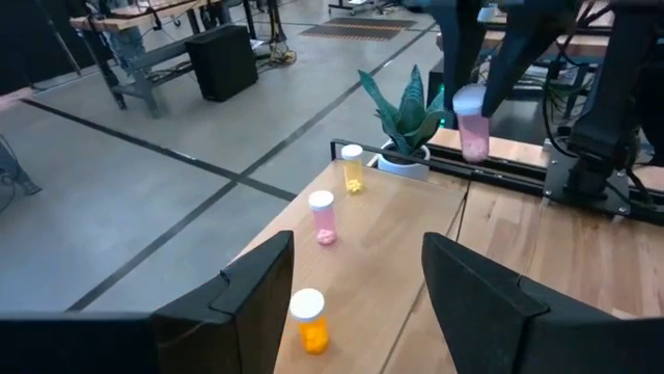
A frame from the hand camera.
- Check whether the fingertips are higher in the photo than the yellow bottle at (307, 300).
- Yes.
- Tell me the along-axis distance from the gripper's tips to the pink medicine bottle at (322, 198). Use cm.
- I'd say 23.2 cm.
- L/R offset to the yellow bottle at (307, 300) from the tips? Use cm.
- 3.1 cm to the left, more or less.
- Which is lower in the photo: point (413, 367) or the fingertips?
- In the photo, point (413, 367) appears lower than the fingertips.
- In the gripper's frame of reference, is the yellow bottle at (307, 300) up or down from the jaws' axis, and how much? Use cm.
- Roughly 11.4 cm down.
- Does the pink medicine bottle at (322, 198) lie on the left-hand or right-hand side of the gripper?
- I'd say left.
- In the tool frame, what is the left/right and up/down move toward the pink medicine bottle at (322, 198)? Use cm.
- Go 2.3 cm to the left and 7.4 cm down.
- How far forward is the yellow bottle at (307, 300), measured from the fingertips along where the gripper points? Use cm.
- Roughly 11.8 cm ahead of the tips.
